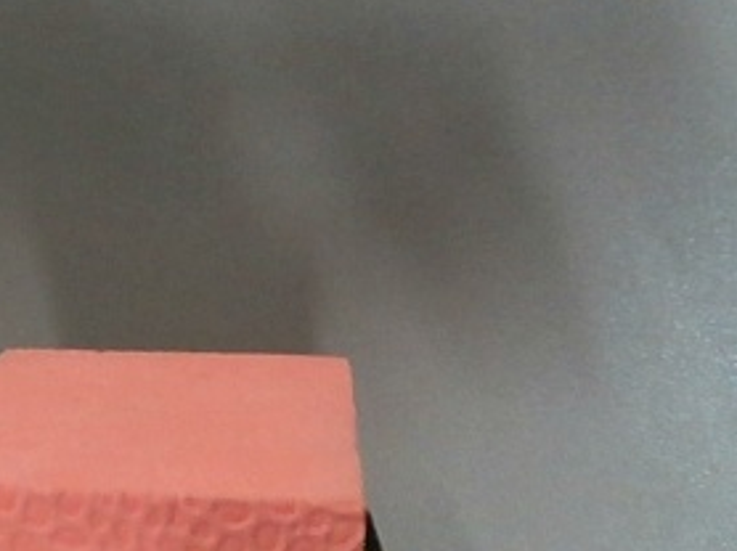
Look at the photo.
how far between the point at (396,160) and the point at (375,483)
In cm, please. 7.5 centimeters
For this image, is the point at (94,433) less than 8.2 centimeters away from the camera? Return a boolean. False
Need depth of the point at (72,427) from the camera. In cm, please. 13.5 centimeters
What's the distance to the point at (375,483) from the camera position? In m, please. 0.245 meters
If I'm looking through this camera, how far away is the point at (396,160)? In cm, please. 23.2 centimeters
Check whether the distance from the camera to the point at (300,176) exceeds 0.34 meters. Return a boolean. False
